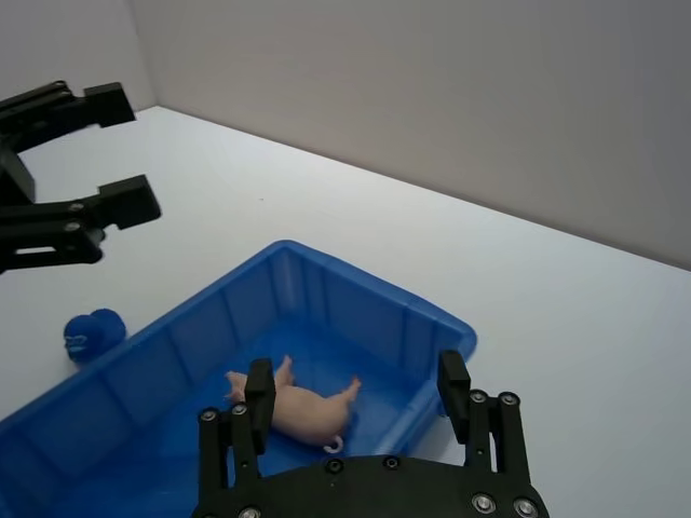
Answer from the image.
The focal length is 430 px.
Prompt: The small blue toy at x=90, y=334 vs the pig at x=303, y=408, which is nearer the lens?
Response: The pig.

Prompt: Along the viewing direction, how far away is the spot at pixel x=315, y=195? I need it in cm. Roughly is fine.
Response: 54cm.

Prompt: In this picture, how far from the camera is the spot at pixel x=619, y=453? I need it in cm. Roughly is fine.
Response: 28cm.

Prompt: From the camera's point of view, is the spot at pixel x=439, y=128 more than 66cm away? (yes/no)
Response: No.

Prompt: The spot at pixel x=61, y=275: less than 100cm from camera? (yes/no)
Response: Yes.

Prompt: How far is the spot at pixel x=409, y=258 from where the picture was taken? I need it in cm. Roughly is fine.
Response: 44cm.

